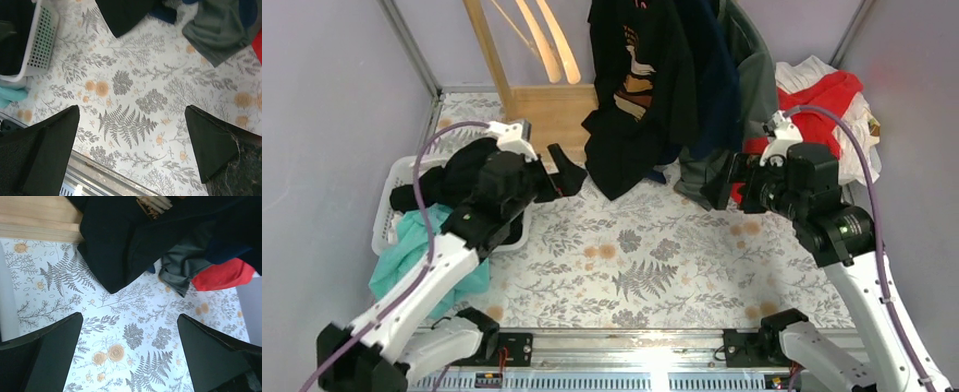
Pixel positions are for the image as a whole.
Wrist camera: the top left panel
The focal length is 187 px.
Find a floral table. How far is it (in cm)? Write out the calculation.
Location: (169, 77)
Edge pixels: (112, 169), (194, 10)
Span in the image = √((194 − 112)² + (169 − 10)²) = 179 px
Physical span ≈ 41.4 cm
Depth = focal length × physical span / span in the image = 187 × 41.4 / 179 = 43.3 cm
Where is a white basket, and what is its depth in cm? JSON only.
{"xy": [43, 39], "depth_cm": 52.3}
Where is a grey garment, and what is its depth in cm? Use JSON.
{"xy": [226, 24], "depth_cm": 34.4}
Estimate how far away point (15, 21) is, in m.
0.452
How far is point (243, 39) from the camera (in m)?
0.351
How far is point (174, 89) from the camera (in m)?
0.407
